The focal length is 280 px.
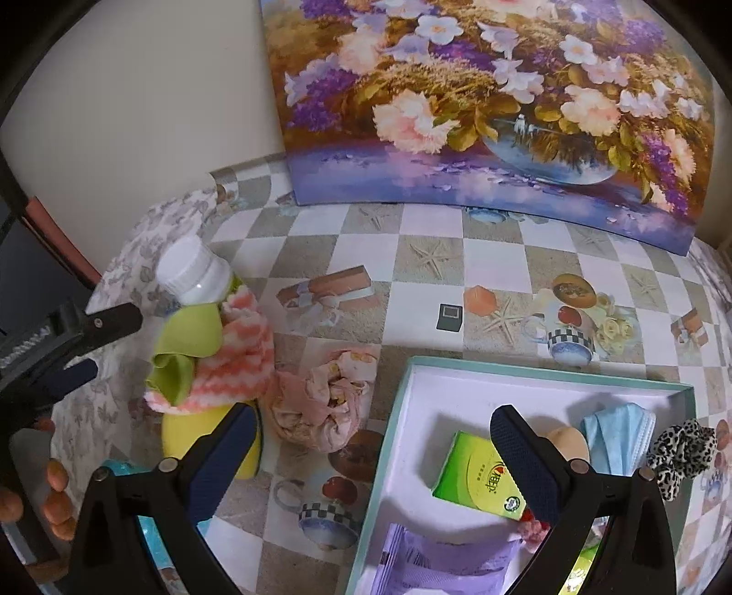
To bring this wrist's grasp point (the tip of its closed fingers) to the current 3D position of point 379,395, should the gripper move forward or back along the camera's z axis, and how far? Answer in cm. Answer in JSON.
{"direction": "forward", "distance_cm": 8.3}

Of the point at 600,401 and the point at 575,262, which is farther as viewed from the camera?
the point at 575,262

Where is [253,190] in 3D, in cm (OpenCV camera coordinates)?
(-18.2, -20.4, 37.4)

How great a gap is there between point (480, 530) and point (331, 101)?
0.412 meters

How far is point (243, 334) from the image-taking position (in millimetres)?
180

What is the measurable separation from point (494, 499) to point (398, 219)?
0.924 feet

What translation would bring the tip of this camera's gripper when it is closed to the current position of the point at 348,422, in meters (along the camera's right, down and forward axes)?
(-0.016, 0.032, 0.054)

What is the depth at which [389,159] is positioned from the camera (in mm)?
273

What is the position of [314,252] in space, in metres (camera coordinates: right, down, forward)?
(-0.062, -0.076, 0.295)

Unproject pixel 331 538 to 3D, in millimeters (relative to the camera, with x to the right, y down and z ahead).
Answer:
(-29, 161, 163)

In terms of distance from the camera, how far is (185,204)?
430 millimetres

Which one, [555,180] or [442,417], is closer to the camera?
[442,417]

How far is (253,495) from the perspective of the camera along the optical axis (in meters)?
0.185

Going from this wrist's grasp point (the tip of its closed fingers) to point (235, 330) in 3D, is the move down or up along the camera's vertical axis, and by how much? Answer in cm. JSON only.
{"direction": "up", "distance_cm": 3.1}

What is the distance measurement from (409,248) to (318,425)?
0.615ft

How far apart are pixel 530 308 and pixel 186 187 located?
64.7 cm

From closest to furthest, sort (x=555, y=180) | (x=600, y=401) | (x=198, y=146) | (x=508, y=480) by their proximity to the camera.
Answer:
(x=508, y=480) → (x=600, y=401) → (x=555, y=180) → (x=198, y=146)

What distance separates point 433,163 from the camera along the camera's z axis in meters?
0.265

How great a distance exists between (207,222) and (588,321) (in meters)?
0.519

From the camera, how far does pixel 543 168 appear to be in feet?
0.757

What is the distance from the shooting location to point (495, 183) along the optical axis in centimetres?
26.2

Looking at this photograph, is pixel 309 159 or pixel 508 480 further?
pixel 309 159

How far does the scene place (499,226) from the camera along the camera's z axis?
0.894ft

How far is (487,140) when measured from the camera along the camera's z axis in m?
0.230

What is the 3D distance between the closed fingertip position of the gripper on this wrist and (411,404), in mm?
82

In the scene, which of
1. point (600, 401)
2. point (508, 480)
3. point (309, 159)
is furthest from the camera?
point (309, 159)

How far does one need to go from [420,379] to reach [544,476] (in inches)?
5.79
